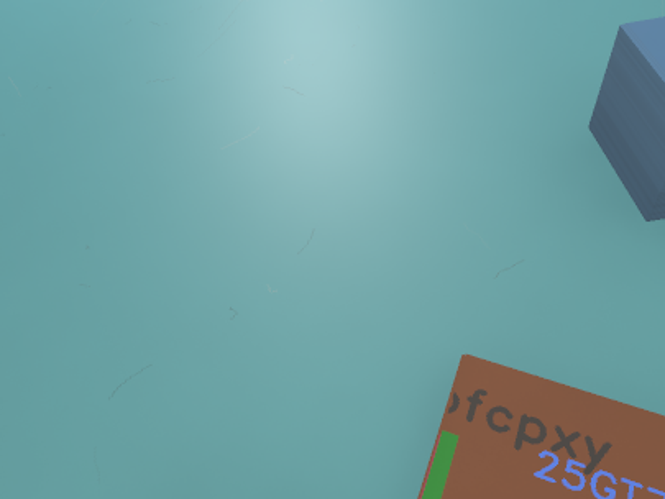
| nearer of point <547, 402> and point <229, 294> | point <547, 402> |
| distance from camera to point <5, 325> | 22 centimeters |
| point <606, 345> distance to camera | 21 centimeters |
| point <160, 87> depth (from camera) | 30 centimeters |
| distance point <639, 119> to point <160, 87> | 20 centimeters |
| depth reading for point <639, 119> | 22 centimeters |
